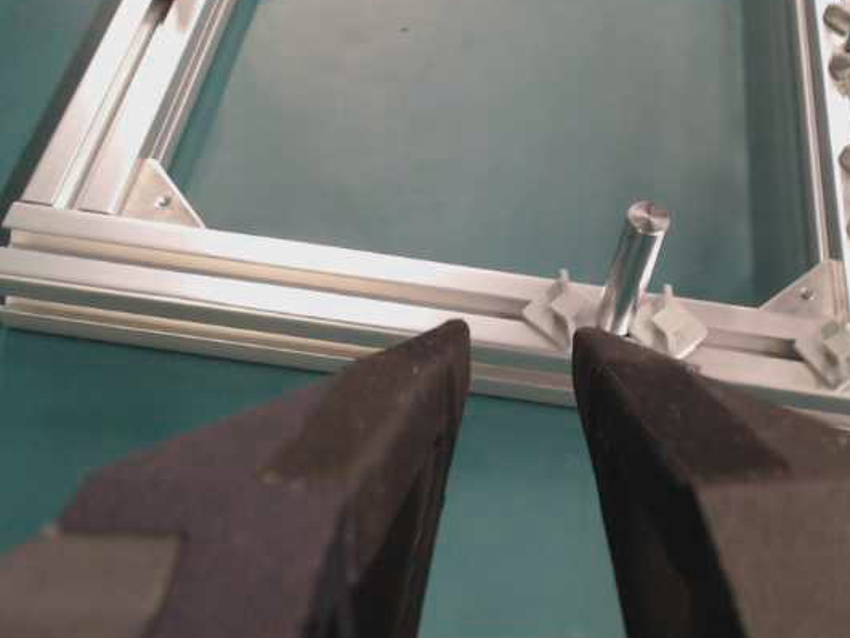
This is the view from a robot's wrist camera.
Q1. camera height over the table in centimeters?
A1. 29.1 centimetres

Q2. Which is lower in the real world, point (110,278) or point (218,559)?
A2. point (110,278)

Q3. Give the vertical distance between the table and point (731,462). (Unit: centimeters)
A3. 23.0 centimetres

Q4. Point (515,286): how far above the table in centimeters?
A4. 2.6 centimetres

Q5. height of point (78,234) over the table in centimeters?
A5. 2.6 centimetres

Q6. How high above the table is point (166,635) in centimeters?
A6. 23.6 centimetres

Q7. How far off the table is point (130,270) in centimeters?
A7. 2.3 centimetres

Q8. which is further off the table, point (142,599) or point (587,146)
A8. point (142,599)

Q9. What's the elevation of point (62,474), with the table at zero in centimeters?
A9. 0.0 centimetres

